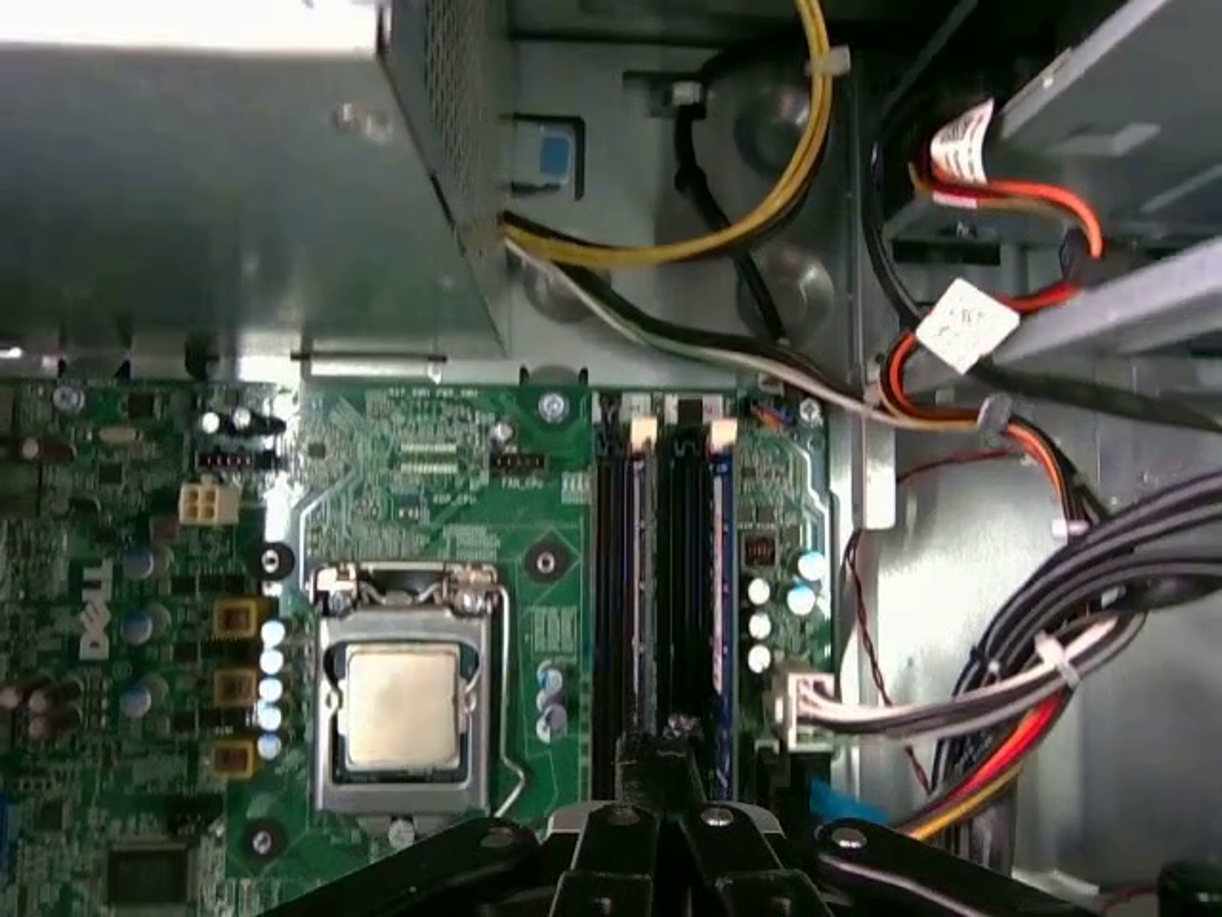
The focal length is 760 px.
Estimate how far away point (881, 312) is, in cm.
22.5
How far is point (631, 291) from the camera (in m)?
0.23
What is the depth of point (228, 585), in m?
0.20
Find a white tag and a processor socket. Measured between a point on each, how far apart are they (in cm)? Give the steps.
White tag: at (965, 325), depth ≈ 14.6 cm
Processor socket: at (403, 703), depth ≈ 20.0 cm
Gap in the image plane ≈ 15.3 cm
Depth gap = 20.0 - 14.6 = 5.4 cm
Distance = √(gap in the image plane² + depth gap²) = √(15.3² + 5.4²) = 16.2 cm
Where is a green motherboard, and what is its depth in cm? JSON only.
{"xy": [438, 478], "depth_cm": 21.0}
